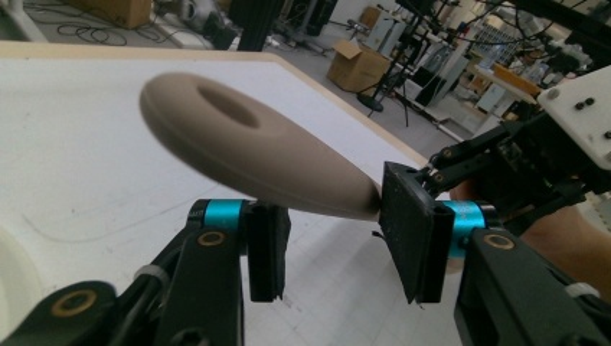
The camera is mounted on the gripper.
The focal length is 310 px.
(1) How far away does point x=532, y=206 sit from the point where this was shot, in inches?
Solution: 8.7 in.
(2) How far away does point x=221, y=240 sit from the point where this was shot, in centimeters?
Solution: 7.1 cm.
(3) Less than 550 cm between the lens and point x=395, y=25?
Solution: Yes.
